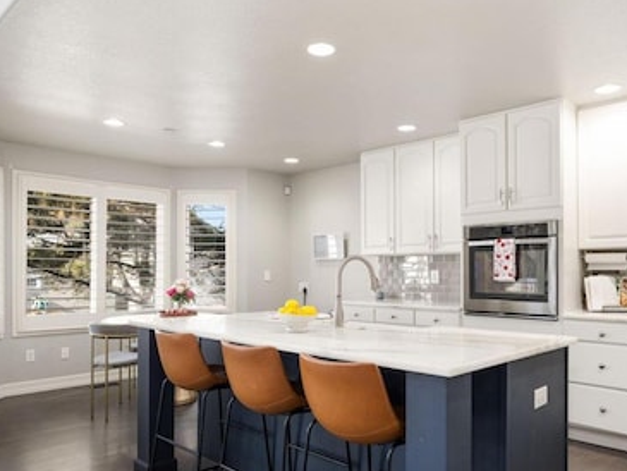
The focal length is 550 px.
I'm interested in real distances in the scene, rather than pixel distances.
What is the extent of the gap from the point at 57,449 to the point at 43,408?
135cm

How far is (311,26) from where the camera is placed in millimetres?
2939

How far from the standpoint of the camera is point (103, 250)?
20.0ft

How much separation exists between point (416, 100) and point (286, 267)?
3424mm

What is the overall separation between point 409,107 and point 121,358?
10.4 ft

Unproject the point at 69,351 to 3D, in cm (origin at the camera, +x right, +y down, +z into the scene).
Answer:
(-250, 122, 585)

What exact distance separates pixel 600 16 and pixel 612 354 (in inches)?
81.3

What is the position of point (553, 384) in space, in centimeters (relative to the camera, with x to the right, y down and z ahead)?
(101, 62, 218)

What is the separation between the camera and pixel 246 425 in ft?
10.1

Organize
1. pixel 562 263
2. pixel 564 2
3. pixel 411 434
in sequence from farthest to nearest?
pixel 562 263 → pixel 564 2 → pixel 411 434

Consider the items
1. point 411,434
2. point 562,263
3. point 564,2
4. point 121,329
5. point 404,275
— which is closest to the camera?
point 411,434

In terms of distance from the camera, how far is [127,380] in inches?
224

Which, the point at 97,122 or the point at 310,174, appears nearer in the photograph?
the point at 97,122

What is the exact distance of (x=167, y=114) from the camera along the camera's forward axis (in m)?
4.57

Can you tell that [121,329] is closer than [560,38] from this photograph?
No

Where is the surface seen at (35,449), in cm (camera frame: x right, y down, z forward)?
(-184, 143, 371)

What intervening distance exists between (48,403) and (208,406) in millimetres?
2417

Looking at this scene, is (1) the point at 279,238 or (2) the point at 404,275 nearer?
(2) the point at 404,275

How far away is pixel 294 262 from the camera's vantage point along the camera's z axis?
6.98m

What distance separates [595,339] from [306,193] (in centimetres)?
406

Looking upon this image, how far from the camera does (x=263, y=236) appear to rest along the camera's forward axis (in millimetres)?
6769

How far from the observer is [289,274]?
701 centimetres

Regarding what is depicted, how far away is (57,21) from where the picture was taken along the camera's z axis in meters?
3.00
